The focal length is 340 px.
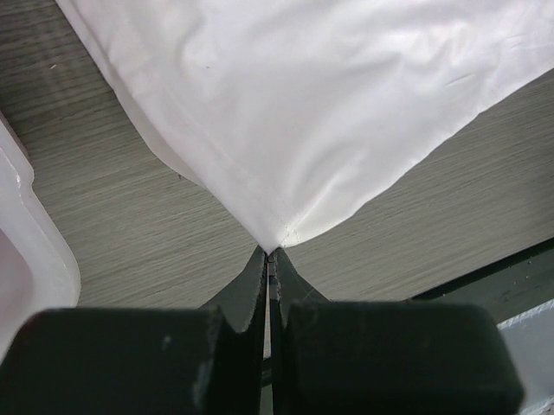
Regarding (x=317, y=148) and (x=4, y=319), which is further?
(x=317, y=148)

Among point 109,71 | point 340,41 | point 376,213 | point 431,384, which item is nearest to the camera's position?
point 431,384

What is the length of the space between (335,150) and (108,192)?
0.150 m

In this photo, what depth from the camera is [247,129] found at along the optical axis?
0.212m

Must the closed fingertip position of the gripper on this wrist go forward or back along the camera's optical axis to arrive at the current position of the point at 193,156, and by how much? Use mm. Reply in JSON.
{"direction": "forward", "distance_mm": 57}

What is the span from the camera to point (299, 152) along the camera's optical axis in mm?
227

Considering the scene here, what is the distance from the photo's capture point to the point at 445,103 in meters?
0.250

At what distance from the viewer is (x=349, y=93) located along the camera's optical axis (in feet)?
0.722

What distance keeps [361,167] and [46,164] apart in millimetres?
202

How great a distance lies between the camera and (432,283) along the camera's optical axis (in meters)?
0.368

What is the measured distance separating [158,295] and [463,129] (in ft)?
0.911

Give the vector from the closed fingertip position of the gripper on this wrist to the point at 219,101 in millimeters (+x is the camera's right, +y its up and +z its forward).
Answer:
(-31, 82, 50)

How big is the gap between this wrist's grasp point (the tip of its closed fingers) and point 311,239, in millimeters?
138

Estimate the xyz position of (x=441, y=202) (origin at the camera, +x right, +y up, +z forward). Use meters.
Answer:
(0.151, 0.006, 0.311)

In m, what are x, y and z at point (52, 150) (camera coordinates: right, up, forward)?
(-0.127, 0.034, 0.190)

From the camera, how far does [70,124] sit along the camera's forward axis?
187 millimetres

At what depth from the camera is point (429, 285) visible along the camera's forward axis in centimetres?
36.8

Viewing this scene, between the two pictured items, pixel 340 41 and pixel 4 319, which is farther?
pixel 340 41

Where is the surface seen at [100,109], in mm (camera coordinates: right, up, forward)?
(-98, 56, 187)

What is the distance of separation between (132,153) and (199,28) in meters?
0.082

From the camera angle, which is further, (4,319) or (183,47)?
(183,47)

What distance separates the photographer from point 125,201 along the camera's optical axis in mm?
218

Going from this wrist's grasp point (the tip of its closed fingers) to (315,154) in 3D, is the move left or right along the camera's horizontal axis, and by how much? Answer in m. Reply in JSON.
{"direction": "right", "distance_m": 0.029}

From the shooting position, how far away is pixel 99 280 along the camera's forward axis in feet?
0.788

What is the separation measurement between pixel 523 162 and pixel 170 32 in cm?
32.6

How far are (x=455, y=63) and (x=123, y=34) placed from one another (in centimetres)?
21.2

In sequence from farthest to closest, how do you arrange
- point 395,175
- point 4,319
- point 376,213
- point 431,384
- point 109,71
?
point 376,213 → point 395,175 → point 109,71 → point 4,319 → point 431,384
